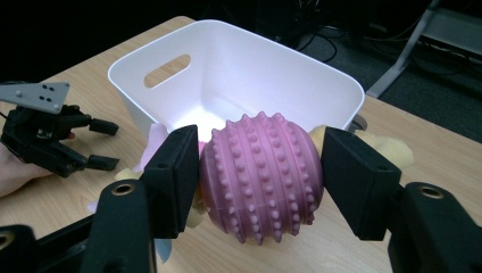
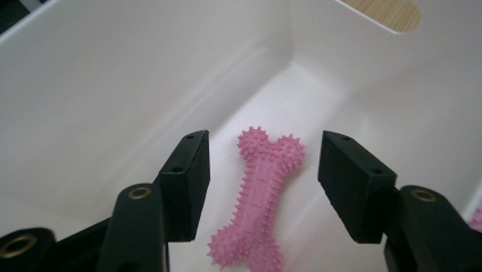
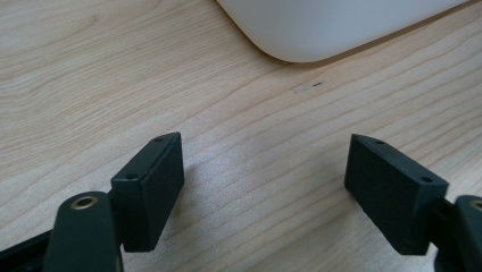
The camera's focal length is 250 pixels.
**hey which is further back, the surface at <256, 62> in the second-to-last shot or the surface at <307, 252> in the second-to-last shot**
the surface at <256, 62> in the second-to-last shot

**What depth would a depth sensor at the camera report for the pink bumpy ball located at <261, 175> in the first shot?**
9.0cm

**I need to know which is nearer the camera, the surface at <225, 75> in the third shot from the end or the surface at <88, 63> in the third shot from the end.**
the surface at <225, 75> in the third shot from the end

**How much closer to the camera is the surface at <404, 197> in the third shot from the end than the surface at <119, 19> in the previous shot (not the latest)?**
7.8cm

